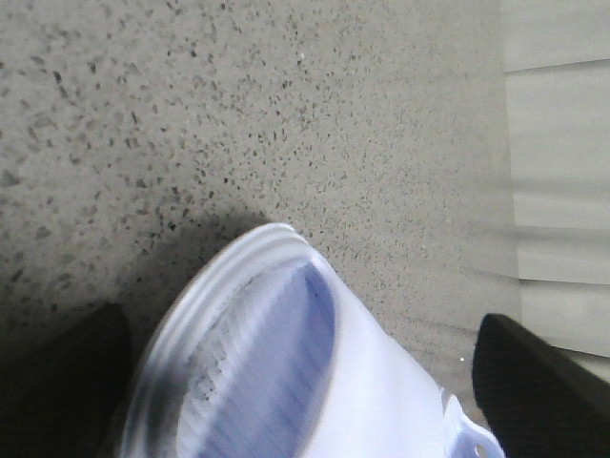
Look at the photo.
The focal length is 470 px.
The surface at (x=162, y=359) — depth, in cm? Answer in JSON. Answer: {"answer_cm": 10.7}
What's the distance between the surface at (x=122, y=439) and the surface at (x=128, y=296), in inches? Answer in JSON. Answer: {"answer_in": 1.5}
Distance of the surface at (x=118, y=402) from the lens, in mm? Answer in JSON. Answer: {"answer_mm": 111}
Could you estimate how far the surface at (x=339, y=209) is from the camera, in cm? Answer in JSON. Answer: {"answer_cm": 22.8}
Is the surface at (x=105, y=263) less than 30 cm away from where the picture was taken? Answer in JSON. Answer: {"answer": true}
